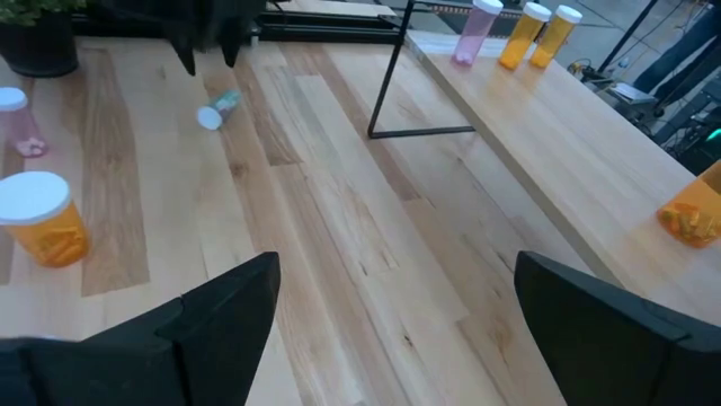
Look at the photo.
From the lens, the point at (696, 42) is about 226.8 cm away.
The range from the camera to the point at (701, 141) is 216.7 cm.
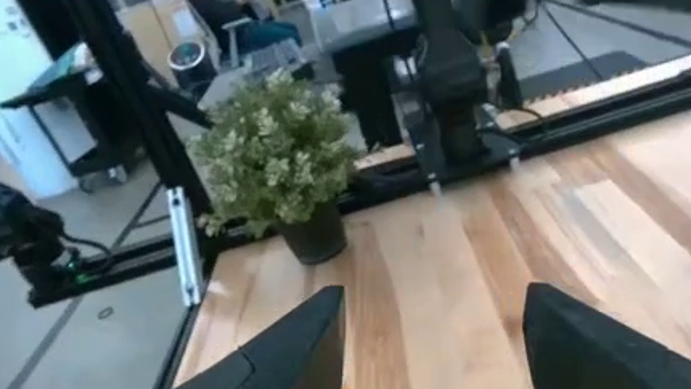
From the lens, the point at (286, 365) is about 6.9 cm away.
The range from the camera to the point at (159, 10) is 399.3 cm.
